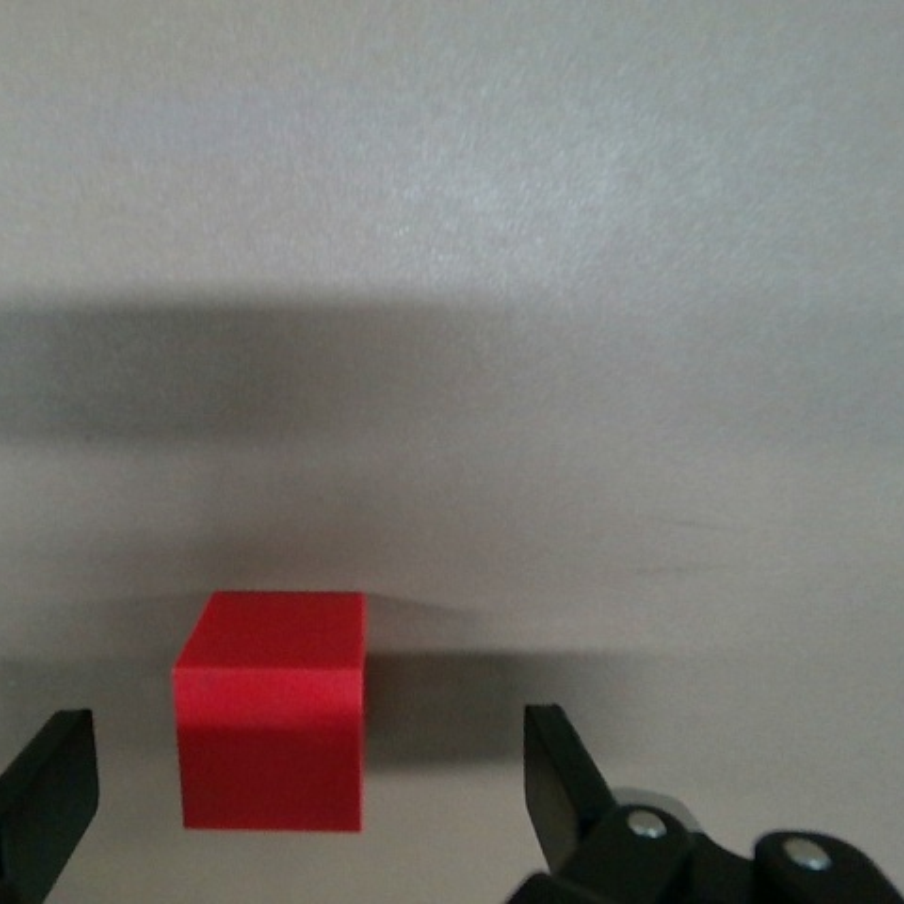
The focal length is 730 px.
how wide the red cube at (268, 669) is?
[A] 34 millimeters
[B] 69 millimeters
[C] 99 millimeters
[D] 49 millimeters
A
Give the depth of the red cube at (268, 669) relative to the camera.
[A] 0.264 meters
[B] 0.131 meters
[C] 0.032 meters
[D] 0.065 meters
B
